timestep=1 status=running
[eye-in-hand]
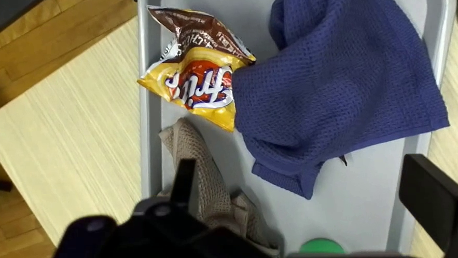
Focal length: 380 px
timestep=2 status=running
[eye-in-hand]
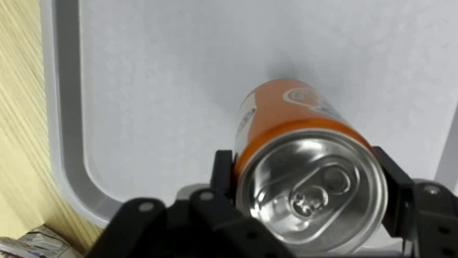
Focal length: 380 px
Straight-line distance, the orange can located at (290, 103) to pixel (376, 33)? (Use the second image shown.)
It's about 116 millimeters.

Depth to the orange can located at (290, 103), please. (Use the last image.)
Its depth is about 163 millimeters.

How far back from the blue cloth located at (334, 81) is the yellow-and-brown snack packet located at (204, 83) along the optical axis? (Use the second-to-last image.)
61 millimeters more distance.

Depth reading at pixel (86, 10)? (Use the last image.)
It's roughly 270 millimeters from the lens.

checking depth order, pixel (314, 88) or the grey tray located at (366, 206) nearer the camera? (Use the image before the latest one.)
Pixel (314, 88).

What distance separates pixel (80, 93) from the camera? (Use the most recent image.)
Close to 291 millimeters.

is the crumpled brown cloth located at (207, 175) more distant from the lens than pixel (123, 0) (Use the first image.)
No

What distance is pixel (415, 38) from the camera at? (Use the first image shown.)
Somewhere near 354 millimeters.

